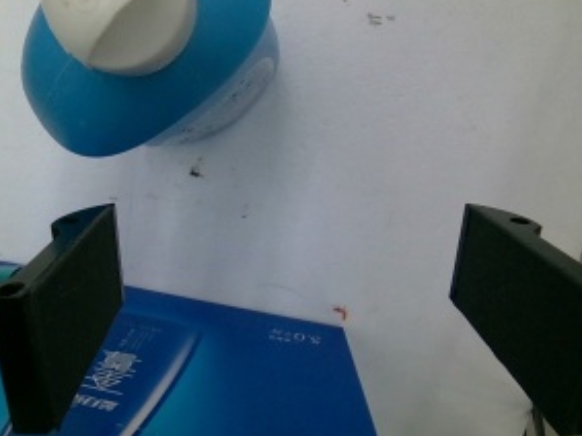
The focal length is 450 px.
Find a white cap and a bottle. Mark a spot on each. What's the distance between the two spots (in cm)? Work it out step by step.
White cap: at (120, 15), depth ≈ 9.2 cm
Bottle: at (151, 58), depth ≈ 10.3 cm
Gap across the image ≈ 0.6 cm
Depth gap = 10.3 - 9.2 = 1.1 cm
Straight-line distance = sqrt(gap across the image^2 + depth gap^2) = sqrt(0.6^2 + 1.1^2) = 1.3 cm
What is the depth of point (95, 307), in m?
0.092
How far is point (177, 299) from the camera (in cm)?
30.3
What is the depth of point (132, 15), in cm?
9.3
